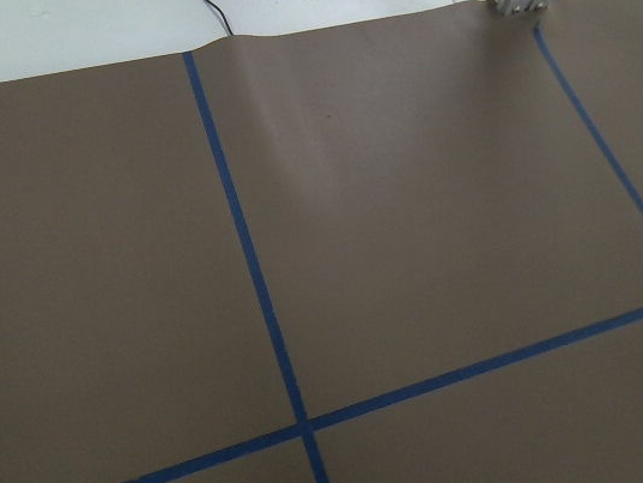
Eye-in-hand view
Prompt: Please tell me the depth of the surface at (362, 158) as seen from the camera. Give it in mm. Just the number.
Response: 556

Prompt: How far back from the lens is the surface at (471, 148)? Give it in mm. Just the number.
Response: 576

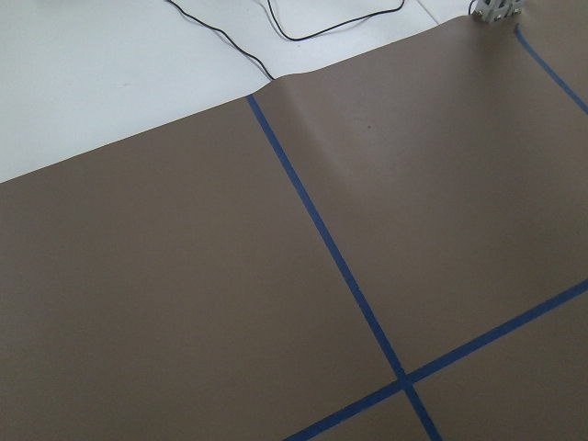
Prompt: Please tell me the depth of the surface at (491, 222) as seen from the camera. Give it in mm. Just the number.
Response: 493

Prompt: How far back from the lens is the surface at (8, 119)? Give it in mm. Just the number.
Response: 681

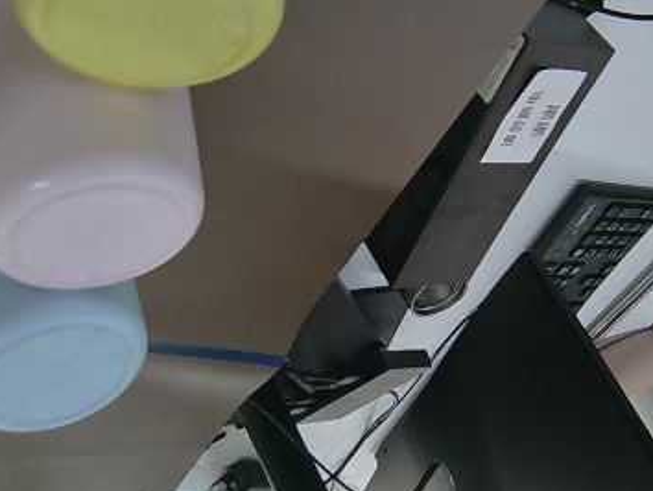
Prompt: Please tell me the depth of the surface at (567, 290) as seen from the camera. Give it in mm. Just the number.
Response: 906

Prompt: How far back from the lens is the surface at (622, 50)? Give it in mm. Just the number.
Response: 676

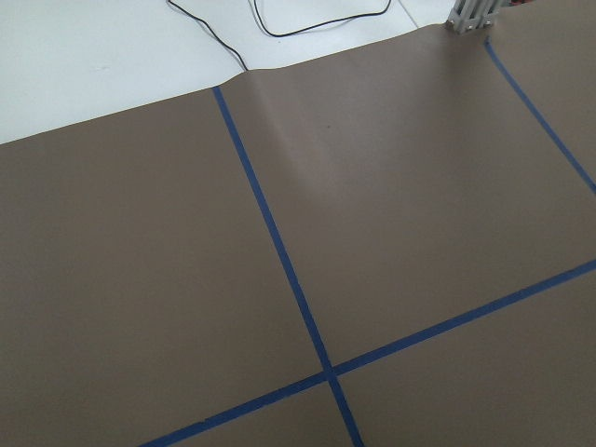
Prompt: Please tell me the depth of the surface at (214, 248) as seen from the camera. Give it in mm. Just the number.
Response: 495

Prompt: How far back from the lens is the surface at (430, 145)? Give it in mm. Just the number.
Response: 562

